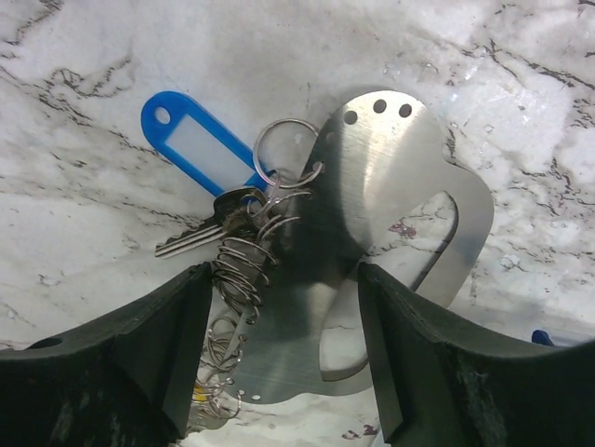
Q1. Of the spot at (206,344) and the spot at (184,342), which has the smaller depth?
[A] the spot at (184,342)
[B] the spot at (206,344)
A1. A

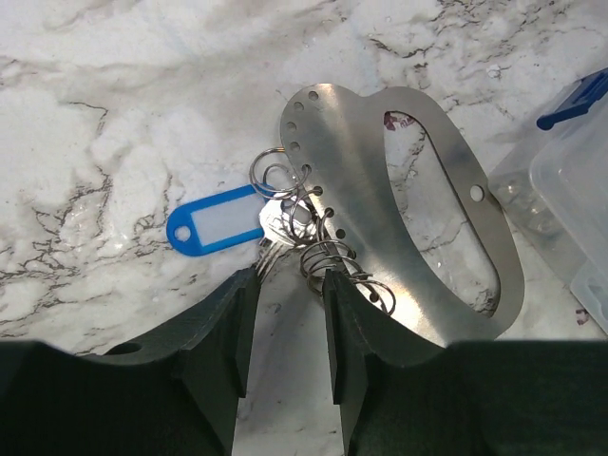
Q2. Of the spot at (447,198) and the spot at (23,286), which has the smaller depth?
[A] the spot at (447,198)
[B] the spot at (23,286)
A2. B

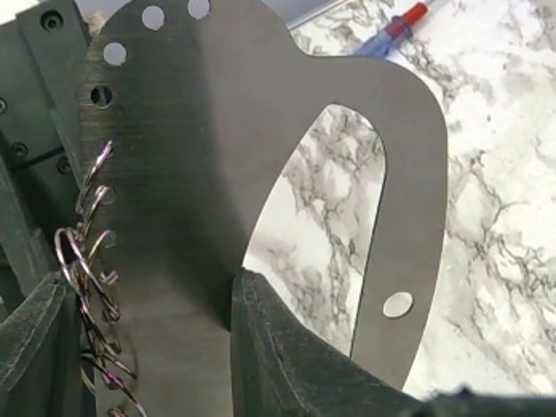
Q3. Of the spot at (31,142) and the spot at (109,321), which has the smaller depth?
[A] the spot at (109,321)
[B] the spot at (31,142)
A3. A

